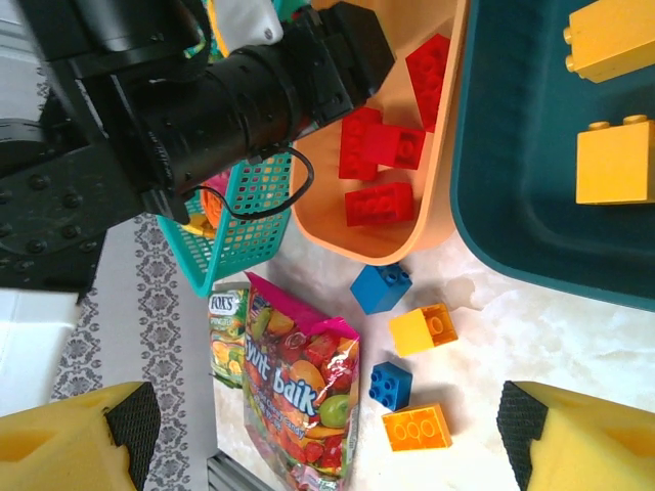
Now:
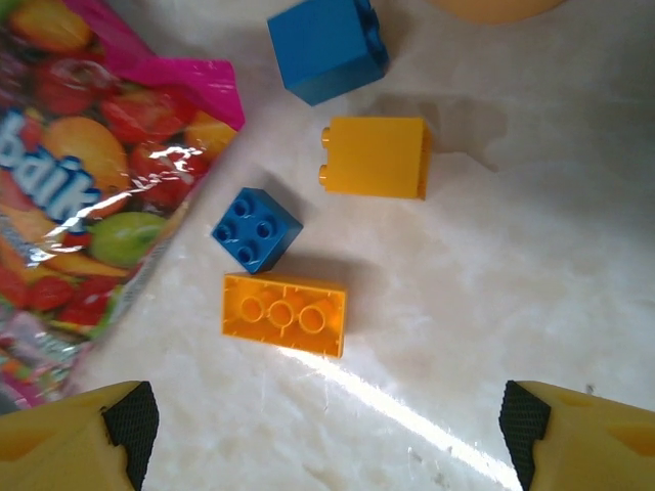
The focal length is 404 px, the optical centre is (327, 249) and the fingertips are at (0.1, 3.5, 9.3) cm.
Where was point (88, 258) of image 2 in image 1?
[322, 427]
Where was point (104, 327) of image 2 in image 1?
[346, 467]
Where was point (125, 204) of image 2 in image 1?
[326, 394]
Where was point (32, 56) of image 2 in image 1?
[277, 340]
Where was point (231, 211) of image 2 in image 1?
[371, 380]
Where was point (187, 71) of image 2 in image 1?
[328, 323]
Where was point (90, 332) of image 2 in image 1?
[340, 472]
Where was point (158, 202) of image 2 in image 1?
[339, 387]
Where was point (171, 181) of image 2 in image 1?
[340, 376]
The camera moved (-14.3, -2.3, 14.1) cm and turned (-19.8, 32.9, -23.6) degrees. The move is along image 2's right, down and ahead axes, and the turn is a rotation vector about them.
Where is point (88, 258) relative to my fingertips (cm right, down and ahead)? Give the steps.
Match in image 1: (322, 427)
Lens distortion: small
Without the rotation = (322, 427) rotated by (19.8, -32.9, 23.6) degrees = (18, 227)
Parallax in x = 18 − 88 = -70 px
Pixels from centre = 18 − 327 = -309 px
Depth = (focal length × move right − pixels from centre × move ahead) ÷ parallax = (404 × (-14.3) − (-309) × 14.1) ÷ (-70) = (-5777.2 − (-4356.9)) ÷ (-70) = -1420.3 ÷ (-70) = 20.3 cm
Right of the camera ≈ -12.2 cm
Down from the camera ≈ 0.4 cm
Offset = (right, down, depth) − fingertips = (-12.2, 0.4, 20.3) − (0.1, 3.5, 9.3) = (-12.3, -3.1, 11.0) cm
Would closing now pinch that exact spot? no
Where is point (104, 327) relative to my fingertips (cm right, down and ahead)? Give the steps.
Match in image 1: (346, 467)
Lens distortion: small
Without the rotation = (346, 467) rotated by (19.8, -32.9, 23.6) degrees = (36, 273)
Parallax in x = 36 − 104 = -68 px
Pixels from centre = 36 − 327 = -291 px
Depth = (focal length × move right − pixels from centre × move ahead) ÷ parallax = (404 × (-14.3) − (-291) × 14.1) ÷ (-68) = (-5777.2 − (-4103.1)) ÷ (-68) = -1674.1 ÷ (-68) = 24.6 cm
Right of the camera ≈ -13.7 cm
Down from the camera ≈ 4.8 cm
Offset = (right, down, depth) − fingertips = (-13.7, 4.8, 24.6) − (0.1, 3.5, 9.3) = (-13.8, 1.3, 15.3) cm
Would closing now pinch that exact spot? no
